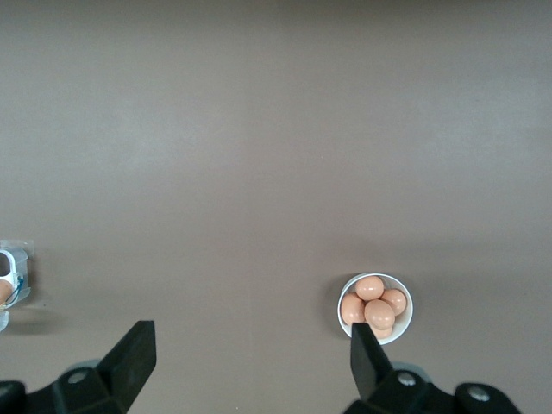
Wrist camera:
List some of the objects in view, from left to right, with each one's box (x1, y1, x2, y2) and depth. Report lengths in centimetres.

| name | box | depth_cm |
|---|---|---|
| brown egg | [0, 279, 13, 304] | 53.5 |
| white bowl | [337, 273, 413, 345] | 52.8 |
| brown egg | [341, 293, 365, 326] | 52.5 |
| brown egg | [355, 276, 384, 301] | 51.9 |
| brown egg | [364, 299, 395, 330] | 50.0 |
| brown egg | [381, 289, 406, 316] | 52.1 |

